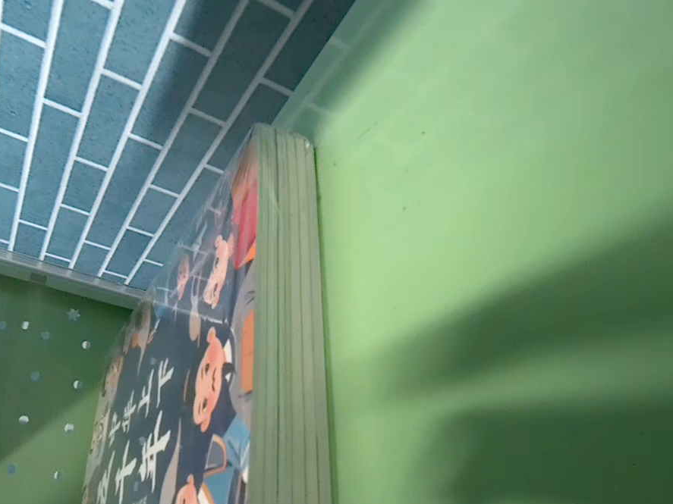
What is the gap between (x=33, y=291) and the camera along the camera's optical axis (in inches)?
14.06

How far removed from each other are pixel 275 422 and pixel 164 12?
0.361m

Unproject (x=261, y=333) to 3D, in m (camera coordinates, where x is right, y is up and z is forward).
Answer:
(-0.021, -0.021, 0.137)

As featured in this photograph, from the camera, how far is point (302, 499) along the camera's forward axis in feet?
0.377

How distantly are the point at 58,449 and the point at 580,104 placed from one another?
354 millimetres

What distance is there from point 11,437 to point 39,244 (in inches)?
15.76

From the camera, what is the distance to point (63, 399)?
1.097 ft

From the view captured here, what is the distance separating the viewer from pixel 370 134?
0.492 ft

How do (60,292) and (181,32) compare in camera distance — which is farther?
(181,32)

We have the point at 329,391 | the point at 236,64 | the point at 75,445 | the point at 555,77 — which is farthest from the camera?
the point at 236,64

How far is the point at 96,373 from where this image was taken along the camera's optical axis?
0.357 metres

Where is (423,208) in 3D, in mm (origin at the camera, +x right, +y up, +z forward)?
(18, 9, 122)

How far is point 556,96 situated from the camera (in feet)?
0.308

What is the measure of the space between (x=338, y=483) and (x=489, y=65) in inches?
3.70

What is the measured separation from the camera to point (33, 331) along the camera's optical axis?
0.343 m

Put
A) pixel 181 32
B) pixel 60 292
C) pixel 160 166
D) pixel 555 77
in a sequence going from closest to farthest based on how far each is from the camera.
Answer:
pixel 555 77 < pixel 60 292 < pixel 181 32 < pixel 160 166

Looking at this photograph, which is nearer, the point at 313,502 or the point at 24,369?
the point at 313,502

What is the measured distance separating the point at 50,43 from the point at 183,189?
0.650ft

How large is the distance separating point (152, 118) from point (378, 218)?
399 mm

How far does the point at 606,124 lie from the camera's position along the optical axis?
85mm

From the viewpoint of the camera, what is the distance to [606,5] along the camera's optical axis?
0.089m

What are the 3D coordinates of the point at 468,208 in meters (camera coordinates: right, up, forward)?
(0.025, 0.008, 0.109)

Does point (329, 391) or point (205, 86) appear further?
point (205, 86)
